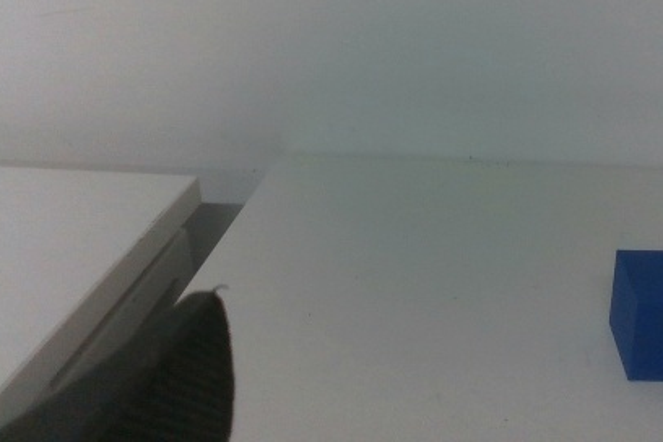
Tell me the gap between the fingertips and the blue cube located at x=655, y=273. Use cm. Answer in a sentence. The gap between the jaw tips and the blue cube located at x=655, y=273 is about 30.9 cm.
